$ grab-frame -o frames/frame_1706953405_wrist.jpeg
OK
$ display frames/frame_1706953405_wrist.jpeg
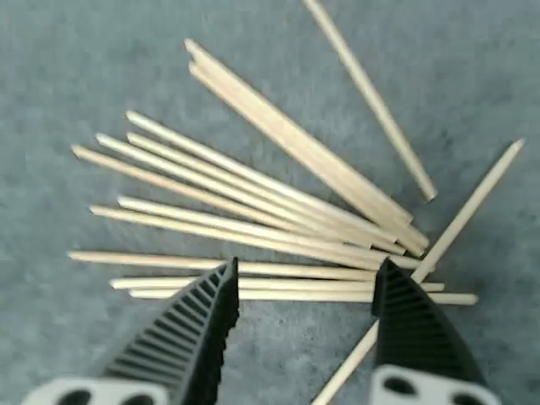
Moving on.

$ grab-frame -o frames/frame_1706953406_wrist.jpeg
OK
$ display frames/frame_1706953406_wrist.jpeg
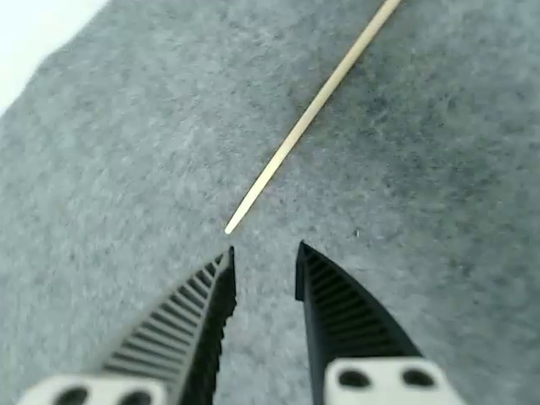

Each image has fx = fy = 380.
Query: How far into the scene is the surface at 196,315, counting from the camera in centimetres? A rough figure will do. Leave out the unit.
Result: 10
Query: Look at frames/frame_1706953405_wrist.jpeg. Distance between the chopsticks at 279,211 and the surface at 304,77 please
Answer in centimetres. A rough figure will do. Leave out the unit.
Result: 9
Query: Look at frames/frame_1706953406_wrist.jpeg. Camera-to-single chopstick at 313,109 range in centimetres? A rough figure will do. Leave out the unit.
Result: 22
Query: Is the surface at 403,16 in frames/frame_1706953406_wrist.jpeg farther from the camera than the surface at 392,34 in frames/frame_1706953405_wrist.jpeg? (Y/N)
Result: N.
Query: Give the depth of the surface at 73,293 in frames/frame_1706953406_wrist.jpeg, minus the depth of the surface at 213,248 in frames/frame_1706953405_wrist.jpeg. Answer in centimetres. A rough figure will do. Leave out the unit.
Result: 4
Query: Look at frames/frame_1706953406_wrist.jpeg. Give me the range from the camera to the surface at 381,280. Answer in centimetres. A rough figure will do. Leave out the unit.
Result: 20
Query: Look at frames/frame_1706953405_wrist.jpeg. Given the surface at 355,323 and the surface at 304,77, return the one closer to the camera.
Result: surface at 355,323
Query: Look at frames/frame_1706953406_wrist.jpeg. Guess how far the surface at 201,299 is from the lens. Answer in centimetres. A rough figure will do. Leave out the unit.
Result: 10
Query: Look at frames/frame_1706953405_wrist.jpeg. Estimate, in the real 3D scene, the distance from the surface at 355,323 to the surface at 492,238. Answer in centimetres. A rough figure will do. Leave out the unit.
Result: 9
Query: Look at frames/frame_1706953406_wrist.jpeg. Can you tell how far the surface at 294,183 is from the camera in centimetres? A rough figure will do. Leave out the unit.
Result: 22
